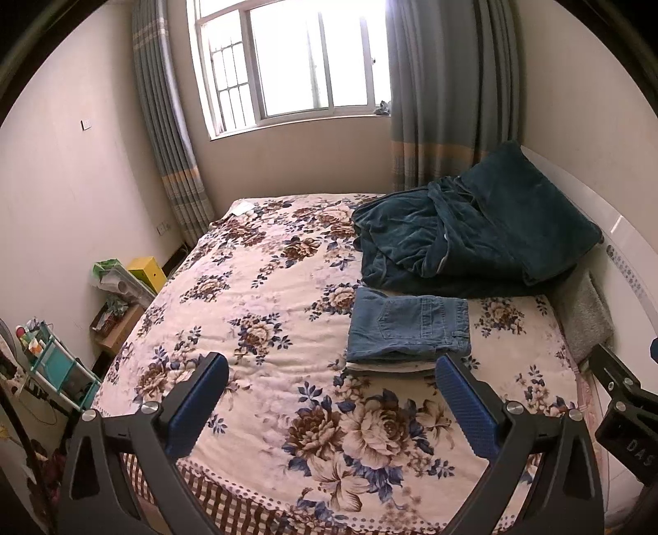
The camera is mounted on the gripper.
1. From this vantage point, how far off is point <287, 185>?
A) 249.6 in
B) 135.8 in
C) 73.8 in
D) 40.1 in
C
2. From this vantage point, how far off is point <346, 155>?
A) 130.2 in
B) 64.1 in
B
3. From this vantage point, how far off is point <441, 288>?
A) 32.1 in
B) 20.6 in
A
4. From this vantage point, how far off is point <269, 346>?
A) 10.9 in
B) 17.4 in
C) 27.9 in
C
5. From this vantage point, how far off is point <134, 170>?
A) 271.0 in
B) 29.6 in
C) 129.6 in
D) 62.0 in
D
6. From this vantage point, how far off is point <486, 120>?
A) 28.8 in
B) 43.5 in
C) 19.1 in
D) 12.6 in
B
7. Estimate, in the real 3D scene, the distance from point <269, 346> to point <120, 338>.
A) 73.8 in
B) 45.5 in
B
